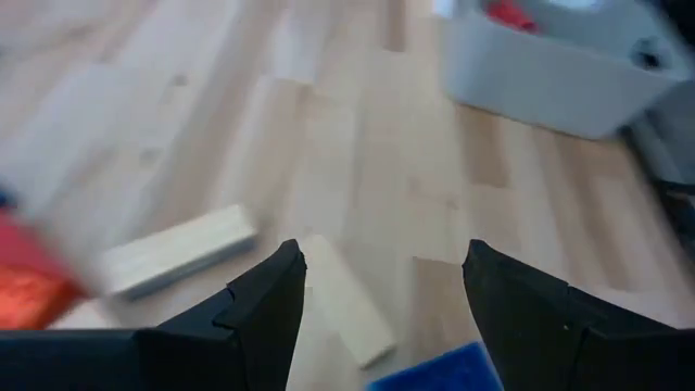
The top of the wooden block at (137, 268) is 0.6 in above the table.
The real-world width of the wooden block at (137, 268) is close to 1.0 in.
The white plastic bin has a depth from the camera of 11.2 in.
